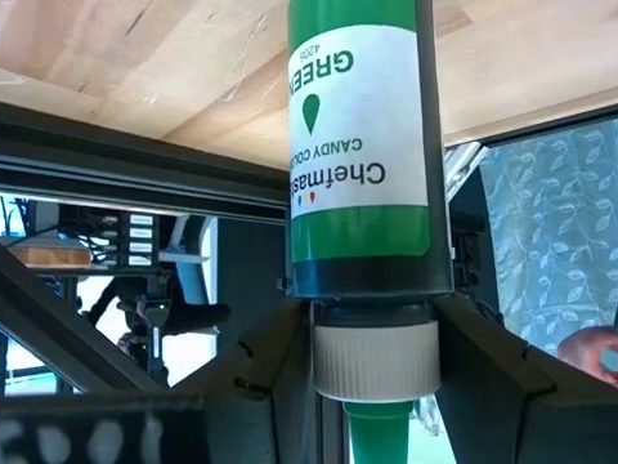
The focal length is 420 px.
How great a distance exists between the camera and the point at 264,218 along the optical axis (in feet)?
0.963

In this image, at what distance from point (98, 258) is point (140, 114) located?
1161 mm

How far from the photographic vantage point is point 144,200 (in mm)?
236

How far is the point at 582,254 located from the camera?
169.3 cm

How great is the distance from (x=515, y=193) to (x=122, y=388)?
2.075m

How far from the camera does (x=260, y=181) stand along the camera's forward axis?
25.8 centimetres

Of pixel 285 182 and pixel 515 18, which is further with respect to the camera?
pixel 285 182

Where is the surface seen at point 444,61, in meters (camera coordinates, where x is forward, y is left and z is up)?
(0.140, -0.046, 0.058)

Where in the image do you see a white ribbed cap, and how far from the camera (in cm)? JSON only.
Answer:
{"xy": [376, 361], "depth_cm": 8.2}

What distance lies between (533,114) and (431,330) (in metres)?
0.148

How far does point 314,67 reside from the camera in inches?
3.57

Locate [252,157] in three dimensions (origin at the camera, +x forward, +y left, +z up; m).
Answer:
(0.242, 0.032, 0.042)

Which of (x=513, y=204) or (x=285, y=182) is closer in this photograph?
(x=285, y=182)

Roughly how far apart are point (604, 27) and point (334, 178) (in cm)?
10.5

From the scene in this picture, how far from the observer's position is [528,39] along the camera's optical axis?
0.127m

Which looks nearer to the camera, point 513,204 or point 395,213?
point 395,213

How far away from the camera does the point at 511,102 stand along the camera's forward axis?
17.4 cm

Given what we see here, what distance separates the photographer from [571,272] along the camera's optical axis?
68.47 inches
